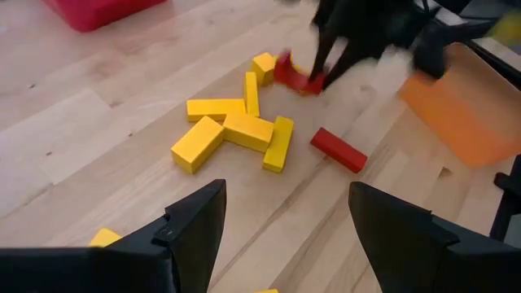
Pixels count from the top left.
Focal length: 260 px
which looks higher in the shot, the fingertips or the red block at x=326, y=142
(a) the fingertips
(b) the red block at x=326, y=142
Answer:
b
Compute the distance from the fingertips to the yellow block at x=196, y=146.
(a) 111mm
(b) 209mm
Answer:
b
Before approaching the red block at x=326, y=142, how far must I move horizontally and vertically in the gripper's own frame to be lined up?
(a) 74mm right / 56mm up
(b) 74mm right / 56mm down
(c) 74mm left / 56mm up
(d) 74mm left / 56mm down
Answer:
b
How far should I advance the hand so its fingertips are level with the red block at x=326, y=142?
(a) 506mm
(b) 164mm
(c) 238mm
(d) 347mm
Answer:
c
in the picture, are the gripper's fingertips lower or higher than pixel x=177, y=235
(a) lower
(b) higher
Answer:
b
